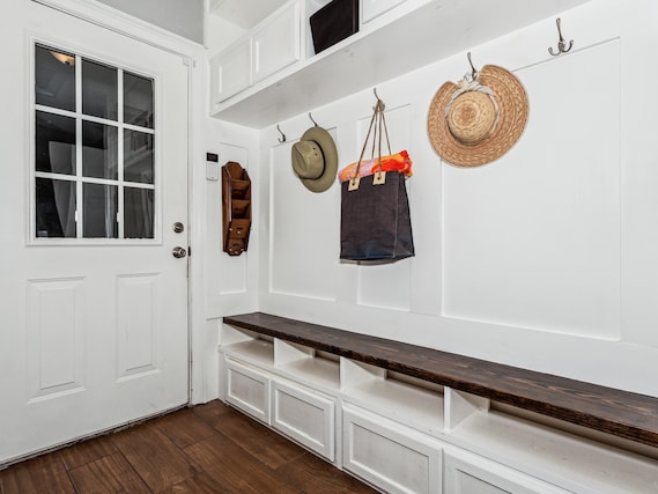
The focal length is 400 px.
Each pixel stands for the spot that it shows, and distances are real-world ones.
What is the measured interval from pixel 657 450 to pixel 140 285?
2299 millimetres

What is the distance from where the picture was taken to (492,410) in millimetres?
1620

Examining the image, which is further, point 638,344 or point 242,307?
point 242,307

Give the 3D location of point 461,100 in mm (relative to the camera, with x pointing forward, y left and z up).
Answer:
(1657, -545, 603)

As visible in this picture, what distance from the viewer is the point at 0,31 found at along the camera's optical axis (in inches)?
67.6

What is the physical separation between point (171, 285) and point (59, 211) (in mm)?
689

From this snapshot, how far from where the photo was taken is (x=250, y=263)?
2.66 meters

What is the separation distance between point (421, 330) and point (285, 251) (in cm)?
105

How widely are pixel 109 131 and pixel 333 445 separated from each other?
1919mm

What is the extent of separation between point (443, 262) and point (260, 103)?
1.33 m

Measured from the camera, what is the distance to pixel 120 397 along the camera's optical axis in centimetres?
209

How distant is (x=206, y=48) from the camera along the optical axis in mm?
2427

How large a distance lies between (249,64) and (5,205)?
135 centimetres

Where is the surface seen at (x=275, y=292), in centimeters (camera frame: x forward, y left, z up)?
(257, 35, -29)

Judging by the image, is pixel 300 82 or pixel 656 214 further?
pixel 300 82

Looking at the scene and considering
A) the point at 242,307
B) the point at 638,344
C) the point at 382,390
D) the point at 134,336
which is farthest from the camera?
the point at 242,307

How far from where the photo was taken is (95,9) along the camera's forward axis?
6.52 ft

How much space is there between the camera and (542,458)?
127 cm

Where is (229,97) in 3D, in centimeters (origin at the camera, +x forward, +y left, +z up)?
(228, 57, 86)

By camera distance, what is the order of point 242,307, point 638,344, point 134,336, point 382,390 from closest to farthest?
point 638,344
point 382,390
point 134,336
point 242,307

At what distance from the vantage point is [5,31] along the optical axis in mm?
1730

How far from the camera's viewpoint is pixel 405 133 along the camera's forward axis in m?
1.90

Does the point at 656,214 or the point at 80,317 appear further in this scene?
the point at 80,317
